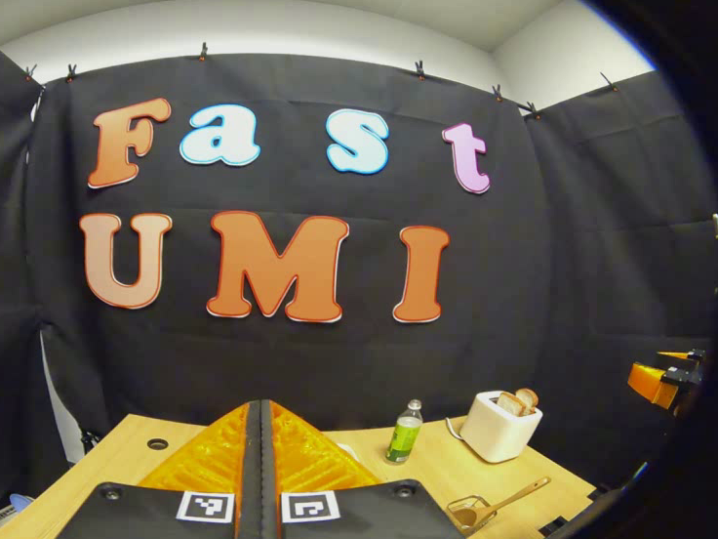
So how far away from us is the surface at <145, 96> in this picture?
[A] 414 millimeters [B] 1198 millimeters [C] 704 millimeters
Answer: C
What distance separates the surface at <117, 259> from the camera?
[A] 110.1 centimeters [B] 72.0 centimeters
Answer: B
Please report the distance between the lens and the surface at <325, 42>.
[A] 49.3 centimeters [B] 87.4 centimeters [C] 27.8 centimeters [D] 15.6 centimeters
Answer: B
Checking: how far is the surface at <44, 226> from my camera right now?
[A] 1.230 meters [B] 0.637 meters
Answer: B
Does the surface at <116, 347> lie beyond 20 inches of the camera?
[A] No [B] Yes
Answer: B
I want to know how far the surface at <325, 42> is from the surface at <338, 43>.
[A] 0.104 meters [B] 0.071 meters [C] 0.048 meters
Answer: C
